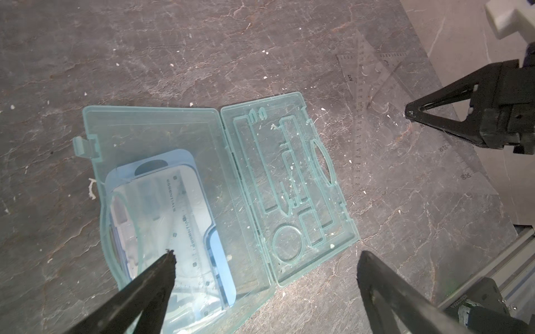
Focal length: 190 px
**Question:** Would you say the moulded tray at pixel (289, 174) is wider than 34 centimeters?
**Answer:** Nope.

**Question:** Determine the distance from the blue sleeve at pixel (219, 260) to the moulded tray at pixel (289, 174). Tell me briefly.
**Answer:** About 15.4 centimeters.

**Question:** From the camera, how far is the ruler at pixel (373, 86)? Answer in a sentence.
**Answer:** The ruler at pixel (373, 86) sits about 41.3 centimeters away.

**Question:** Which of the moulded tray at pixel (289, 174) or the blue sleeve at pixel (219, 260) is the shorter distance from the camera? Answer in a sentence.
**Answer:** The blue sleeve is closer.

